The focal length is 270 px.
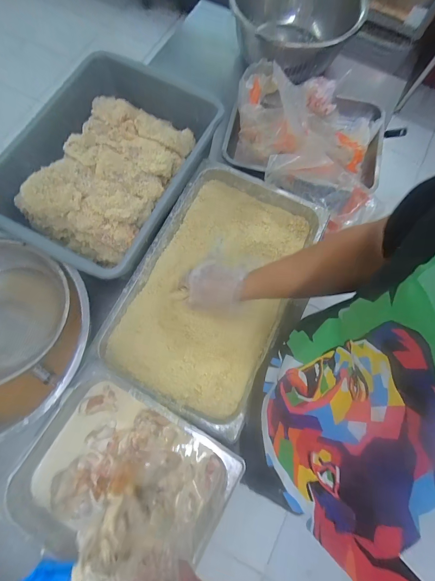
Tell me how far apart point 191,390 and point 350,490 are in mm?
362

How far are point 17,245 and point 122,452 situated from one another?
1.391 ft

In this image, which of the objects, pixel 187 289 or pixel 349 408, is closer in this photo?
pixel 349 408

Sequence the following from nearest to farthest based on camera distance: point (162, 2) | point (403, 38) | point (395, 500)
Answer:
point (395, 500) < point (403, 38) < point (162, 2)

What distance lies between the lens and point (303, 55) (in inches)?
26.90

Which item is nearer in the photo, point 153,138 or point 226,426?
point 226,426

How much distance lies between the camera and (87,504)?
45.7 cm

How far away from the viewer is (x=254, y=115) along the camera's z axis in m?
0.63

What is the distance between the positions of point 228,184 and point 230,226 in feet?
0.33

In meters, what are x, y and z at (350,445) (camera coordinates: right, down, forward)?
(0.106, 0.124, 0.214)

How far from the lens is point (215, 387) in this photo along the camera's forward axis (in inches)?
20.75

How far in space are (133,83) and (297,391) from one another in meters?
0.74

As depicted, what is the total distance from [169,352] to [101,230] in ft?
0.90

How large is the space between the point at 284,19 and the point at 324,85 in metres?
0.36

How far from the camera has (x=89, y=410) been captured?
49.3 cm

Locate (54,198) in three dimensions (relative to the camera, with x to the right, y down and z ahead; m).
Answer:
(-0.312, -0.175, 0.511)

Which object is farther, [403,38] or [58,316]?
[403,38]

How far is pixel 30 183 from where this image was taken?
510mm

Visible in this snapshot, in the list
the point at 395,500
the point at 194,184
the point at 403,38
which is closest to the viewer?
the point at 395,500

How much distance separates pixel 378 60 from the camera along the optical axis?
166.9 centimetres

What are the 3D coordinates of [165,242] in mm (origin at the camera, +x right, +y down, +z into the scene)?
(-116, -107, 599)

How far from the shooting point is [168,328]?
1.851 feet

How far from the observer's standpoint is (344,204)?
25.18 inches
